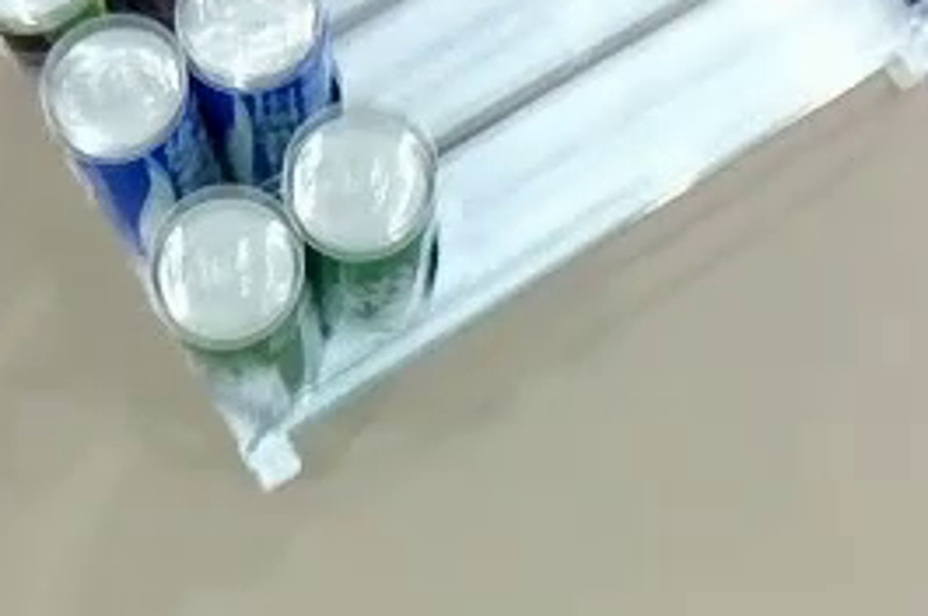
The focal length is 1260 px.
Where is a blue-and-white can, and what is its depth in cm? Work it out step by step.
Position in the image: (113, 85)
Edge pixels: (73, 162), (187, 86)
Apparent size = √((187 − 73)² + (162 − 86)²) = 137 px
Physical size ≈ 4.7 cm
Depth = focal length × physical size / apparent size = 1260 × 4.7 / 137 = 43.2 cm
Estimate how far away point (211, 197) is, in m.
0.412
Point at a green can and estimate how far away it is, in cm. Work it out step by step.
Position in the image: (362, 166)
Edge pixels: (292, 217), (435, 217)
Apparent size = 435 − 292 = 143 px
Physical size ≈ 4.7 cm
Depth = focal length × physical size / apparent size = 1260 × 4.7 / 143 = 41.4 cm
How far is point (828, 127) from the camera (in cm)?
55.2
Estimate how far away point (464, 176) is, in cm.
55.1
